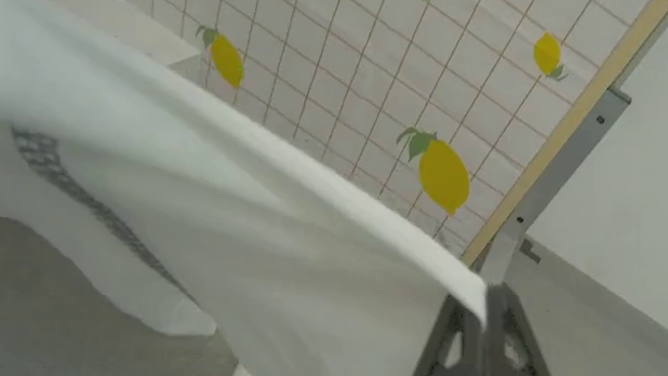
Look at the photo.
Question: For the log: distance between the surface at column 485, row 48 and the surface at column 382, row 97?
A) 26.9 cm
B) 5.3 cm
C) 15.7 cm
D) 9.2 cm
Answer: C

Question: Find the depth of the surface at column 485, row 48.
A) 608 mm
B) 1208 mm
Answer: A

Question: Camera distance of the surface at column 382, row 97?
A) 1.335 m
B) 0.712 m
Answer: B

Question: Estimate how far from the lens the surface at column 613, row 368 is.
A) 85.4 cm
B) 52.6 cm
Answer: A

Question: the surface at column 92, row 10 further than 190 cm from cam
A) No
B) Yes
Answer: A

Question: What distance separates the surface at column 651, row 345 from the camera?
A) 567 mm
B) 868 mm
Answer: B

